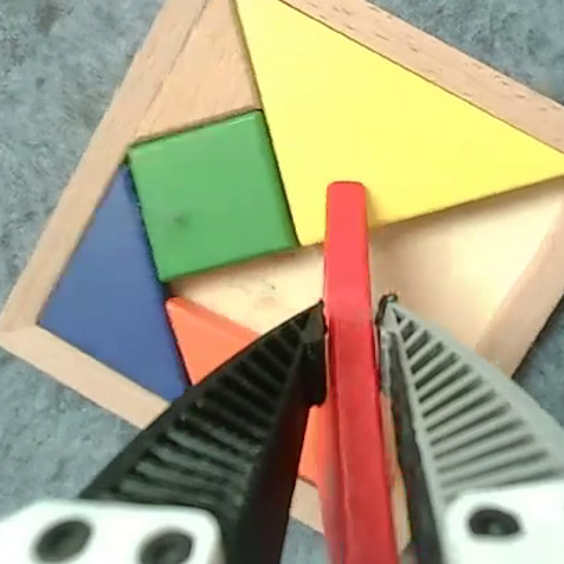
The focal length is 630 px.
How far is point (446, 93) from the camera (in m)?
0.146
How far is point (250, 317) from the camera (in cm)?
16.2
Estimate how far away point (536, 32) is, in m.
0.151
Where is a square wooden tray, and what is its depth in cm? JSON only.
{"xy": [474, 82], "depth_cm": 14.5}
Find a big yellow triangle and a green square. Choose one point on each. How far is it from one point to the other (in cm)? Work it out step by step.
Big yellow triangle: pixel (377, 121), depth ≈ 14.8 cm
Green square: pixel (211, 192), depth ≈ 15.3 cm
Offset across the image ≈ 4.3 cm
Depth offset = 15.3 - 14.8 = 0.5 cm
Distance = √(offset across the image² + depth offset²) = √(4.3² + 0.5²) = 4.3 cm
